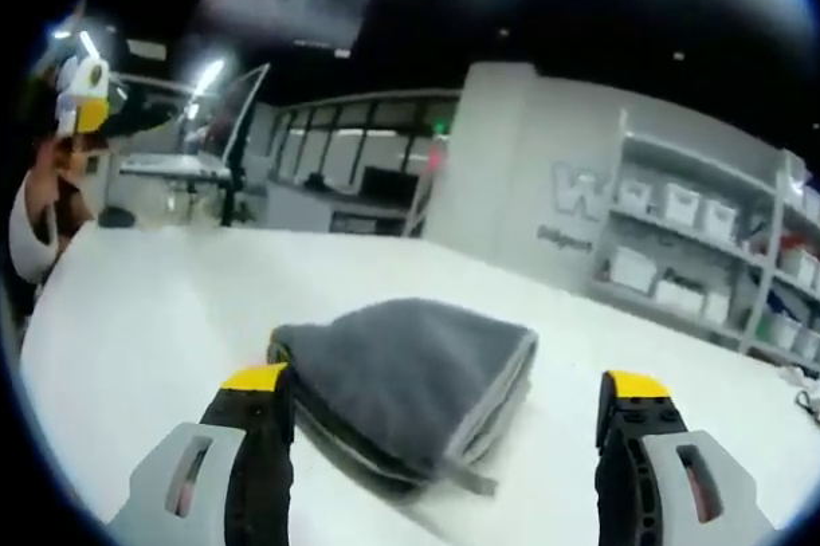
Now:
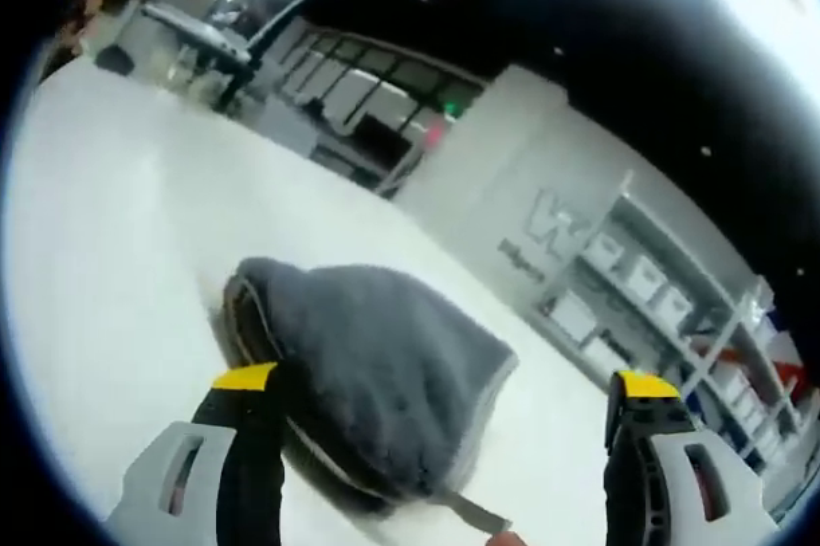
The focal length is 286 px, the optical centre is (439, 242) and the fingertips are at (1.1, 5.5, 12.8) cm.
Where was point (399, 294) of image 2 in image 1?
[409, 314]
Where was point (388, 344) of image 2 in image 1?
[396, 356]
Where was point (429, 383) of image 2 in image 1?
[432, 376]
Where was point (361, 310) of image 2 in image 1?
[372, 337]
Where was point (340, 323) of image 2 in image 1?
[353, 353]
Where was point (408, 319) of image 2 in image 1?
[416, 332]
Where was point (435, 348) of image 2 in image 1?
[439, 347]
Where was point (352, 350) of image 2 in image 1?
[363, 369]
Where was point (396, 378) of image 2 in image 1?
[402, 380]
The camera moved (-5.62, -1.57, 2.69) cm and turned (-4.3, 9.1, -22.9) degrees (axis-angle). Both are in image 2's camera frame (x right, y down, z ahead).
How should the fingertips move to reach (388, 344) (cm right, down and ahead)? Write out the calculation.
In image 1: (396, 356)
Lens distortion: small
With the camera's turn undone = (396, 356) rotated by (4.3, -9.1, 22.9) degrees = (312, 302)
Parallax in x = 312 - 388 = -76 px
Pixels from centre = 312 - 439 = -127 px
Depth = (focal length * move right - pixels from centre * move ahead) / parallax = (286 * (-5.62) - (-127) * 2.69) / (-76) = (-1607.32 - (-341.63)) / (-76) = -1265.69 / (-76) = 16.7 cm
Right of the camera: about -3.1 cm
Down from the camera: about 6.3 cm
From the fingertips = (right, down, depth) - fingertips = (-3.1, 6.3, 16.7) - (1.1, 5.5, 12.8) = (-4.2, 0.8, 3.9) cm
Would the fingertips close on that exact spot? no
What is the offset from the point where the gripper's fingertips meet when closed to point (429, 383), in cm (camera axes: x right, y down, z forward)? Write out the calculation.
In image 1: (432, 376)
Lens distortion: small
With the camera's turn undone = (432, 376) rotated by (4.3, -9.1, 22.9) degrees = (340, 333)
Parallax in x = 340 - 429 = -89 px
Pixels from centre = 340 - 439 = -99 px
Depth = (focal length * move right - pixels from centre * move ahead) / parallax = (286 * (-5.62) - (-99) * 2.69) / (-89) = (-1607.32 - (-266.31)) / (-89) = -1341.01 / (-89) = 15.1 cm
Right of the camera: about -0.5 cm
Down from the camera: about 8.2 cm
From the fingertips = (right, down, depth) - fingertips = (-0.5, 8.2, 15.1) - (1.1, 5.5, 12.8) = (-1.6, 2.7, 2.3) cm
Would the fingertips close on that exact spot? no
